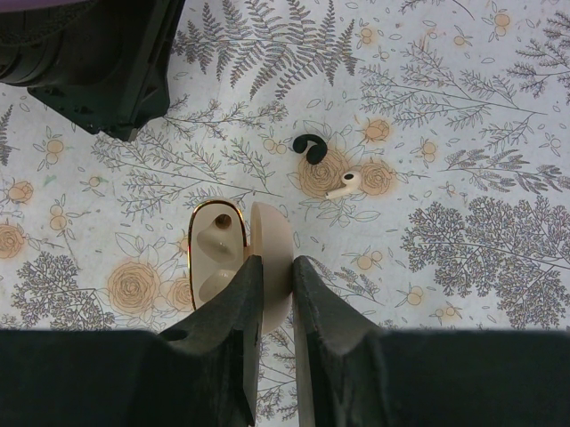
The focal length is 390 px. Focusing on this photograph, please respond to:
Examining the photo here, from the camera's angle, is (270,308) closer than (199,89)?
Yes

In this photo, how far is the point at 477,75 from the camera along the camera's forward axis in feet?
1.054

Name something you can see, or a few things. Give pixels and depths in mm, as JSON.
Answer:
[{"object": "open beige charging case", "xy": [215, 253], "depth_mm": 154}, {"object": "black earbud", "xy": [309, 148], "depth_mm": 308}]

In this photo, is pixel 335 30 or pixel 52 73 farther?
pixel 335 30

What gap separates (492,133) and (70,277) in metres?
0.354

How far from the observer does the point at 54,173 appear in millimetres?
300

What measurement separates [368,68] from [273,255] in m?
0.235

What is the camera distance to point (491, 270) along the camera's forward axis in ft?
1.000

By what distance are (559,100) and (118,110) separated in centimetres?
34.2

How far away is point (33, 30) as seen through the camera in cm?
14.6

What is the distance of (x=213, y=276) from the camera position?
0.155 metres

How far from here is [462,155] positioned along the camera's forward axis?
0.314 m

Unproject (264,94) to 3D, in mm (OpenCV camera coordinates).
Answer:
(-16, -96, 313)

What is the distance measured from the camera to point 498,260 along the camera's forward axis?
1.003 feet

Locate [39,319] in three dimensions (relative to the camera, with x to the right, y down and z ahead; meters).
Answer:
(-0.187, 0.081, 0.288)

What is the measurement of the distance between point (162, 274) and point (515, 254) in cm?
27.8

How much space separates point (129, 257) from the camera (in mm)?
295
